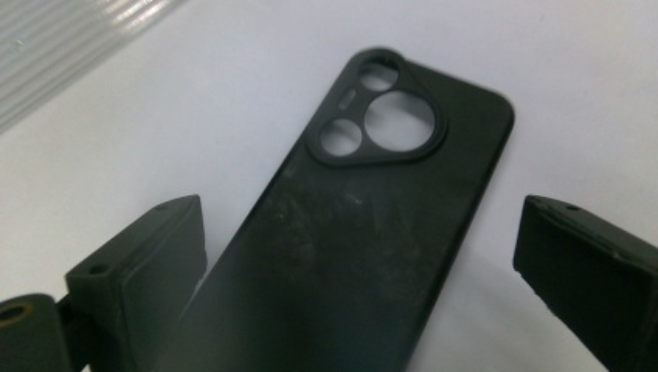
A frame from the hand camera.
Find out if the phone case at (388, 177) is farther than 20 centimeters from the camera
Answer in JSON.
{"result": false}
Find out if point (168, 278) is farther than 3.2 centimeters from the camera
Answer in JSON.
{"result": true}
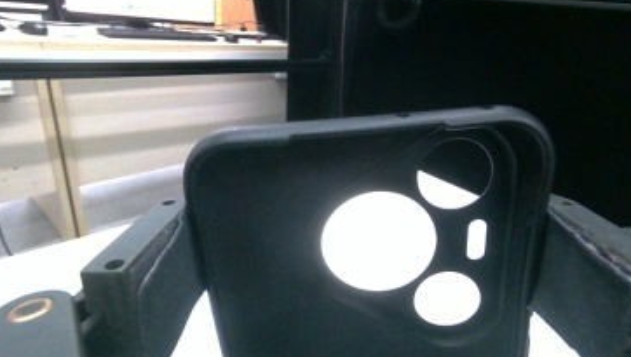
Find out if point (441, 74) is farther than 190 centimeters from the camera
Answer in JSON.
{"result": false}
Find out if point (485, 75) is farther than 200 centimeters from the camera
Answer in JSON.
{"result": false}
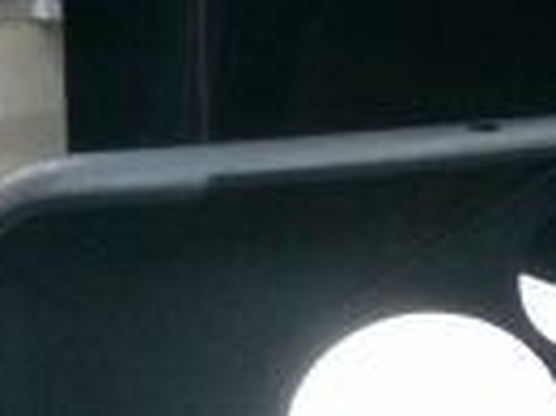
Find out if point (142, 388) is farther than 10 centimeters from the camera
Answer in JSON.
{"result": false}
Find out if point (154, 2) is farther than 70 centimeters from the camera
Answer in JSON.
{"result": true}
